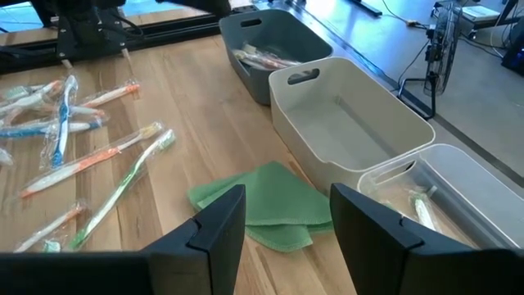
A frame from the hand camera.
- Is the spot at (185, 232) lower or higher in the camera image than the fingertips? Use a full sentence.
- The spot at (185, 232) is lower in the camera image.
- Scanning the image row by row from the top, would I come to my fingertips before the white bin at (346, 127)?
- No.
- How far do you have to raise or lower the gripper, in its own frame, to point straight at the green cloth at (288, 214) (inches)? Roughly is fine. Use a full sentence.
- In the gripper's own frame, the vertical correction needed to align with the green cloth at (288, 214) is 5 inches down.
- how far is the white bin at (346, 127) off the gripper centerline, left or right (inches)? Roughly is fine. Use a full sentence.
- The side-to-side move that centers the gripper on the white bin at (346, 127) is 4 inches to the right.
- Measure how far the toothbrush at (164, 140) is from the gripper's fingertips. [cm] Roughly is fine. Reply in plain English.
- Straight-line range from the fingertips to the toothbrush at (164, 140): 31 centimeters.
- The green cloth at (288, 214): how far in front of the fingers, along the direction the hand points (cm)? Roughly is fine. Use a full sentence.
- The remaining forward travel before the fingers are even with the green cloth at (288, 214) is 15 centimeters.
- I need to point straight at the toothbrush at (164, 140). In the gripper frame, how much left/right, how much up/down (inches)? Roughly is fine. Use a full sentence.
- To center the toothbrush at (164, 140) on the tool axis, the gripper moves 6 inches to the left and 3 inches down.
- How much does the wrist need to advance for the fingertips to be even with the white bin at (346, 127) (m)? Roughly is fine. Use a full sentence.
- In the pointing direction, the distance still to close between the jaws and the white bin at (346, 127) is 0.30 meters.
